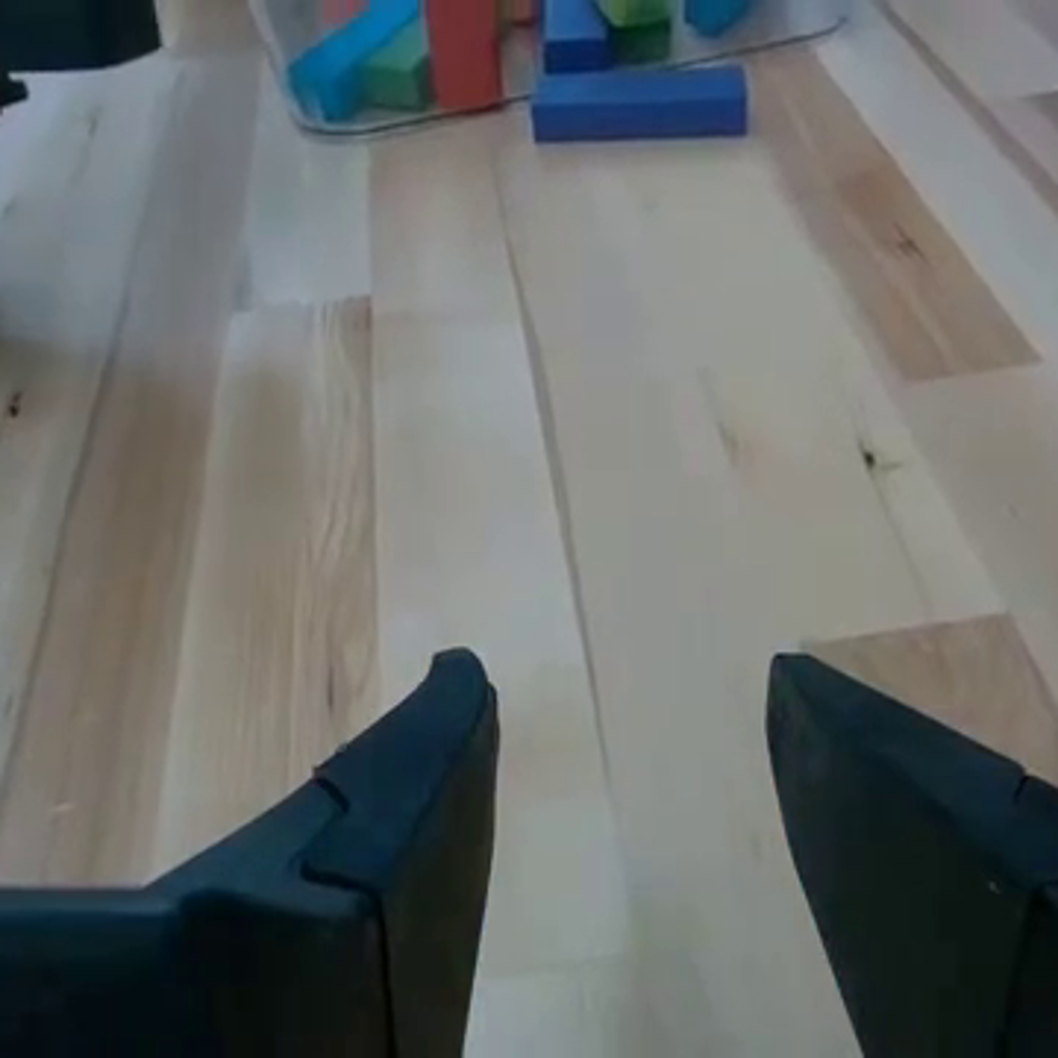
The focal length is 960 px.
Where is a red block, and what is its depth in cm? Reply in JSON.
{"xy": [471, 72], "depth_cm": 34.9}
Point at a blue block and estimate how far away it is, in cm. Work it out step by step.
Position in the image: (624, 104)
Endpoints: (530, 110), (744, 100)
Span in pixels = √((744 - 530)² + (110 - 100)²) = 214 px
True span ≈ 7.5 cm
Depth = focal length × true span / span in pixels = 960 × 7.5 / 214 = 33.6 cm
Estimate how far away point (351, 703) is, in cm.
19.8
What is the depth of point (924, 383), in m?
0.248
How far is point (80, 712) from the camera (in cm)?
20.1
